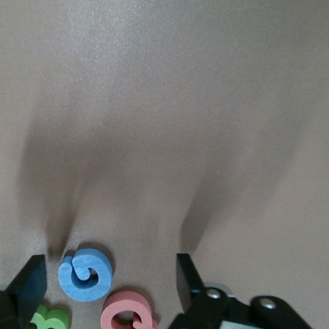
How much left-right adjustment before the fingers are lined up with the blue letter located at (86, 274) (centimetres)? For the blue letter located at (86, 274): 1.5cm to the left.
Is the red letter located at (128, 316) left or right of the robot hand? It's right for the red letter located at (128, 316).
